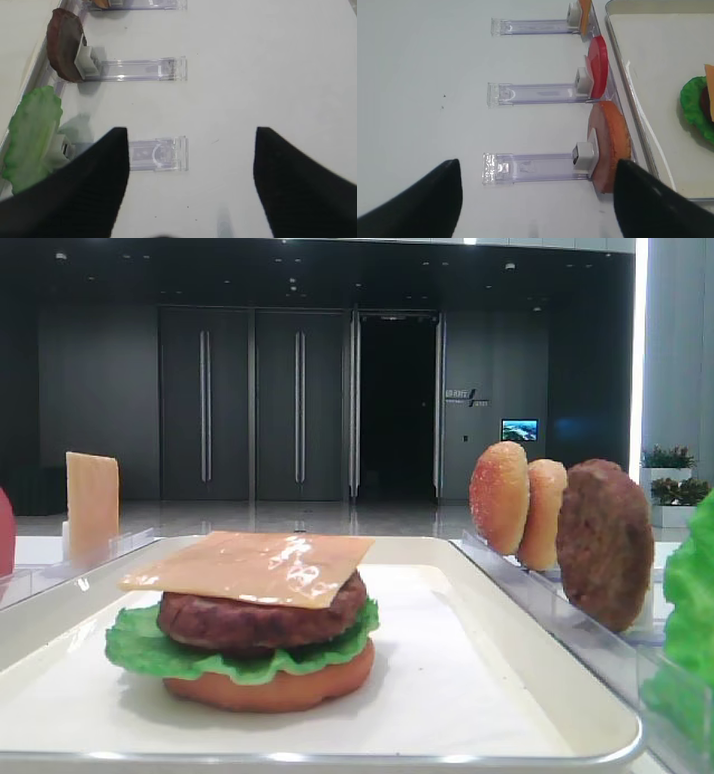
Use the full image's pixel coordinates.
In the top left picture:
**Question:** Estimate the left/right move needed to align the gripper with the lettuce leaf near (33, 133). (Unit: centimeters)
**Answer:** From here, 14.4 cm left.

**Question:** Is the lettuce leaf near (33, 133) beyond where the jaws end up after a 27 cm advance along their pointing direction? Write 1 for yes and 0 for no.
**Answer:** 0

